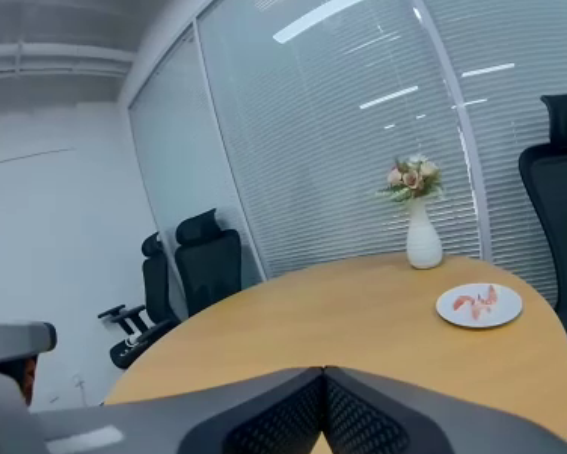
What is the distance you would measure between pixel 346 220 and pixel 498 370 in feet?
2.566

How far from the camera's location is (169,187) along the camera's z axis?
65.55 inches

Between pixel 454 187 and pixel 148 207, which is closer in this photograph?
pixel 454 187

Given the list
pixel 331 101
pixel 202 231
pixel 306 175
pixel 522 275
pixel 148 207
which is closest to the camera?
pixel 522 275

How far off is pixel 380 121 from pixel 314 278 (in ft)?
2.043

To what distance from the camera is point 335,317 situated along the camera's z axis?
45.9 centimetres

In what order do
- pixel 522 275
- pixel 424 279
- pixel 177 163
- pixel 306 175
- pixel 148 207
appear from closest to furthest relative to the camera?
1. pixel 424 279
2. pixel 522 275
3. pixel 306 175
4. pixel 177 163
5. pixel 148 207

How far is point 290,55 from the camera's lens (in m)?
0.911

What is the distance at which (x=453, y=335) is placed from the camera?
0.258m

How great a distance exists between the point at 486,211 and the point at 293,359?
75.4 cm

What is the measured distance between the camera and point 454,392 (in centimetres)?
16.9

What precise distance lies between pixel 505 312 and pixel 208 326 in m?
0.724

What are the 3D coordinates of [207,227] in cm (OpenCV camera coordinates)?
(-43.3, -0.5, 130.0)

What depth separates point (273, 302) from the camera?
67.6 centimetres

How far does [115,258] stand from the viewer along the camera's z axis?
177.1 cm

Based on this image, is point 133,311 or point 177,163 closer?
point 133,311

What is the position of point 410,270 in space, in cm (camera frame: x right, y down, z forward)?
(35.4, 11.7, 56.2)

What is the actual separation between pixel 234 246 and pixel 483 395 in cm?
119.4

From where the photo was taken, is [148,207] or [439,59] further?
[148,207]

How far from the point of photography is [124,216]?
1.848 m

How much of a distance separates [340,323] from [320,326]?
1.70 inches

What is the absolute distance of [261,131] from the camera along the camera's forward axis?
1.084 meters

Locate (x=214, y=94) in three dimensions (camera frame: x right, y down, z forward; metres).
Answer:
(-0.396, -0.741, 1.215)
